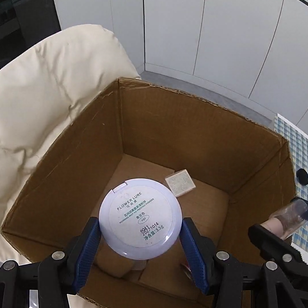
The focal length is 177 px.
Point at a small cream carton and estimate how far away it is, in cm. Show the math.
Location: (180, 182)
Opposite edges: (173, 172), (185, 193)
Span in the image = √((185 − 173)² + (193 − 172)²) = 24 px
Real span ≈ 4.6 cm
Depth = focal length × real span ÷ span in the image = 177 × 4.6 ÷ 24 = 33.9 cm
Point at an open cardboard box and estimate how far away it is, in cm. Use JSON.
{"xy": [198, 121], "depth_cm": 26.0}
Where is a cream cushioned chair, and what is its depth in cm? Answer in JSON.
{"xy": [11, 121], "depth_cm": 22.3}
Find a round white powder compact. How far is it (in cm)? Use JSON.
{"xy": [140, 212], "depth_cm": 11.3}
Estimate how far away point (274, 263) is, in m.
0.060
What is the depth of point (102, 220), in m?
0.112
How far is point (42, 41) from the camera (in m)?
0.221
